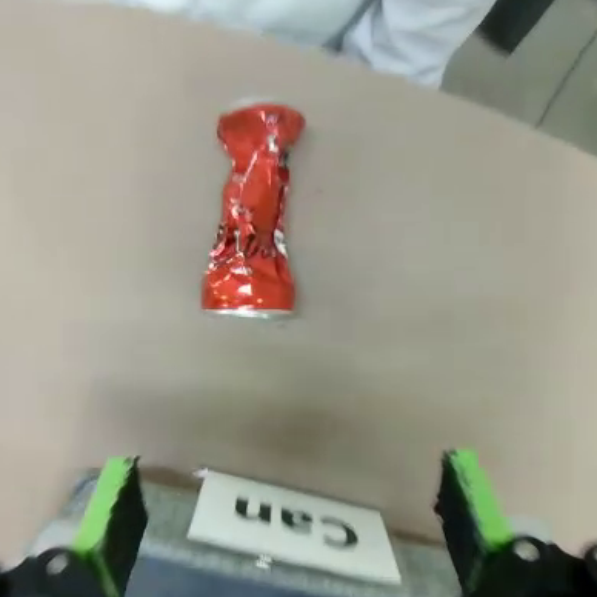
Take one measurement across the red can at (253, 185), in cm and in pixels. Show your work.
Actual size ~ 11.5 cm
Edge pixels: (247, 316), (258, 104)
Size in the image = sqrt((258 - 247)**2 + (316 - 104)**2) = 212 px
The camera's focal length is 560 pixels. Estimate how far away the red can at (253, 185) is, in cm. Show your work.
Distance from the camera = focal length * actual size / size in the image = 560 * 11.5 / 212 = 30.4 cm
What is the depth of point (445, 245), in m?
0.345
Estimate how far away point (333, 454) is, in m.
0.331
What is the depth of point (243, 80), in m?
0.343
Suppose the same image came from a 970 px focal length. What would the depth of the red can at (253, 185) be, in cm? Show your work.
Distance from the camera = focal length * actual size / size in the image = 970 * 11.5 / 212 = 52.6 cm
